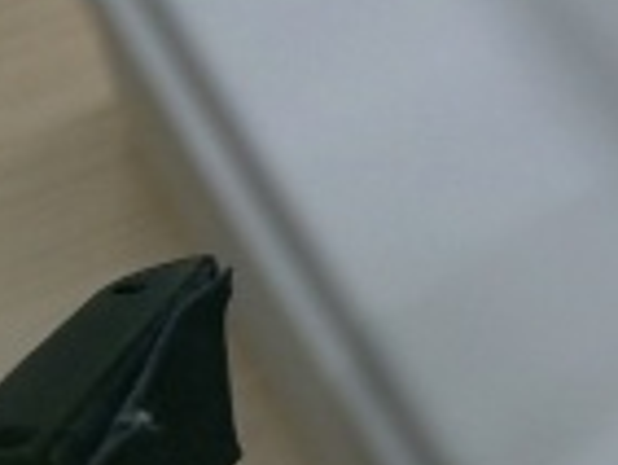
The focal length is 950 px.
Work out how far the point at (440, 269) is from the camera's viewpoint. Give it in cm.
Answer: Roughly 14.8 cm from the viewpoint.
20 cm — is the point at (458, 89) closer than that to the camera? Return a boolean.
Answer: True
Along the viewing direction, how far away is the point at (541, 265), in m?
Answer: 0.148 m.
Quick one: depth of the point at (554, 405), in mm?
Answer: Somewhere near 140 mm.
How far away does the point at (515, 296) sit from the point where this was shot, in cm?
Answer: 14.6 cm from the camera.
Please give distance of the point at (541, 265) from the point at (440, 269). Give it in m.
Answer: Close to 0.016 m.
